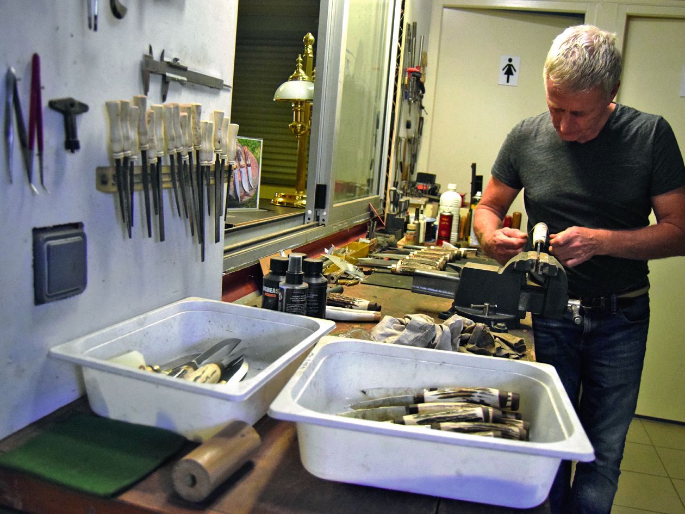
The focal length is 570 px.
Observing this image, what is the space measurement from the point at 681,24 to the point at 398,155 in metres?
2.03

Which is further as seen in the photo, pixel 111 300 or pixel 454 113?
pixel 454 113

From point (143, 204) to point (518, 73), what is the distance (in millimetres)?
3557

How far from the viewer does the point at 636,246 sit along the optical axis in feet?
5.45

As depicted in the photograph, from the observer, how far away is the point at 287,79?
402 centimetres

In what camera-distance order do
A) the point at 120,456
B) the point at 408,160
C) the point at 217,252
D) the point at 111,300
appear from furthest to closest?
the point at 408,160 → the point at 217,252 → the point at 111,300 → the point at 120,456

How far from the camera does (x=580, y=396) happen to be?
77.6 inches

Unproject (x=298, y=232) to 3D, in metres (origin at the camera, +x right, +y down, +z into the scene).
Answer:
(-0.16, -0.09, 2.15)

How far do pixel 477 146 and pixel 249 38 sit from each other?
5.94 ft

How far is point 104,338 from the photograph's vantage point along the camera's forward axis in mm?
980

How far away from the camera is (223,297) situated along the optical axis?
160 centimetres

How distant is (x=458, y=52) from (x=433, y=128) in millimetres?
557

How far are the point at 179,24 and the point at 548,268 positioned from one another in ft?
3.41

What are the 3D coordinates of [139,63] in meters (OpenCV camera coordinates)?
(-0.36, -0.34, 1.02)

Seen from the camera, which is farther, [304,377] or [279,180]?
[279,180]

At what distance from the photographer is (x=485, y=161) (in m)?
4.15

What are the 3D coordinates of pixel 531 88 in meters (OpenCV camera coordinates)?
(1.34, -1.19, 4.01)

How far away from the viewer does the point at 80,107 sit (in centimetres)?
88

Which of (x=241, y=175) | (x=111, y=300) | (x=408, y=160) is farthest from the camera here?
(x=408, y=160)

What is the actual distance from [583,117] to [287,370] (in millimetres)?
1210

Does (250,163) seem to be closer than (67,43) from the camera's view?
No

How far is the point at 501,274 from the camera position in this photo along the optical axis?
1.54m

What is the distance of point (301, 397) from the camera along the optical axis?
2.91ft
